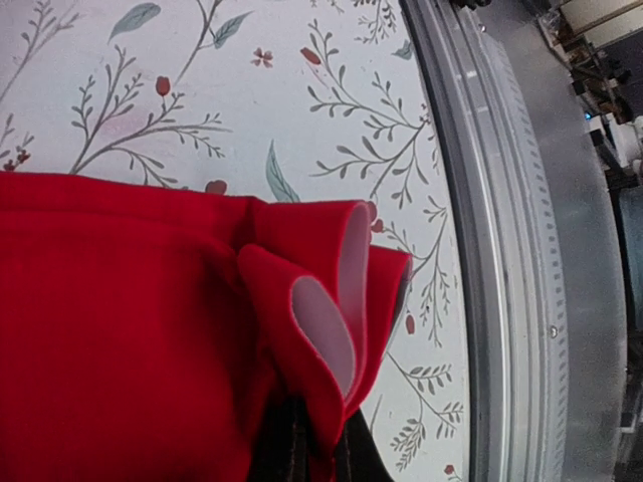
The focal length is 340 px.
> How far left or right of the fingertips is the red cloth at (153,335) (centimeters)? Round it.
4 centimeters left.
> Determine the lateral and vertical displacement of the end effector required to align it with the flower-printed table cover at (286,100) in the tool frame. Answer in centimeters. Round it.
1 centimeter left; 8 centimeters up.
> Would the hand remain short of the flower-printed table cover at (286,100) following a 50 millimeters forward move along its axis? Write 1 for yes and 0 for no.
1
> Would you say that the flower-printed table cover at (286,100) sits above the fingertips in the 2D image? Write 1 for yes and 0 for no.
1.
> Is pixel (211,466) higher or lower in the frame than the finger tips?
In the frame, pixel (211,466) appears lower than the finger tips.
